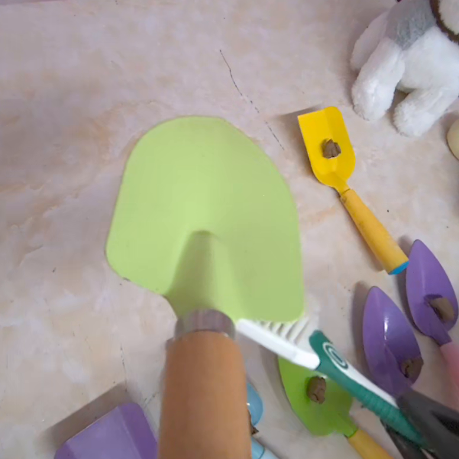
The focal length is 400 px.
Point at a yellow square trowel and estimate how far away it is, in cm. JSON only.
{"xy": [331, 154], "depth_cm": 47.8}
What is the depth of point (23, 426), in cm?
30.8
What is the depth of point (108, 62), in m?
0.442
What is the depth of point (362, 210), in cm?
45.3
